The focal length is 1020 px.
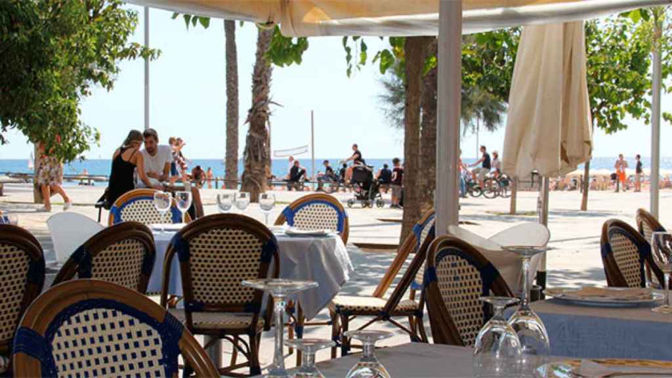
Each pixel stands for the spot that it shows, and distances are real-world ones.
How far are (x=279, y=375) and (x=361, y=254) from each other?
11908mm

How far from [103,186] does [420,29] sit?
128ft

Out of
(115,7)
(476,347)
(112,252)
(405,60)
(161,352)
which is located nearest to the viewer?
(476,347)

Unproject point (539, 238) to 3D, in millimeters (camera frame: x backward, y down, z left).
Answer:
(-5602, 271, -1112)

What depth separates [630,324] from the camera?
10.3ft

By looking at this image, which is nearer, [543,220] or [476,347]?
[476,347]

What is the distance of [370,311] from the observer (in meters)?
6.02

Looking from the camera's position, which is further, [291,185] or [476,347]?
[291,185]

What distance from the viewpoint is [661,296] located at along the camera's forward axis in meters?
3.55

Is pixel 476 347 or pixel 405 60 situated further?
pixel 405 60

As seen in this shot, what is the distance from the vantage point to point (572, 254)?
14258 mm

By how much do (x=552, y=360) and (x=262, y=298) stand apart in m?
3.23

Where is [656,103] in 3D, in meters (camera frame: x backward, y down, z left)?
(-12.89, -1.08, -4.04)

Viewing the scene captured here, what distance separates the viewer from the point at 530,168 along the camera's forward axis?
7605 mm

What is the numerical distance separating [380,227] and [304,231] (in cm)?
1264

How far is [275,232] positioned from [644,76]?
50.8 feet

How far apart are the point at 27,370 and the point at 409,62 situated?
10770 millimetres

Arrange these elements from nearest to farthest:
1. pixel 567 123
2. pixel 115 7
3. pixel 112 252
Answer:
pixel 112 252
pixel 567 123
pixel 115 7

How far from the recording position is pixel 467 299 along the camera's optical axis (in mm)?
3916

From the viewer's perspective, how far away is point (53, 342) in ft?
7.86

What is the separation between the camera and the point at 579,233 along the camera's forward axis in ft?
60.0

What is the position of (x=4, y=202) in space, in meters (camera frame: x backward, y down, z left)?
(-24.33, 0.32, 7.87)

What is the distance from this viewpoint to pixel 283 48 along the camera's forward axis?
36.1 ft
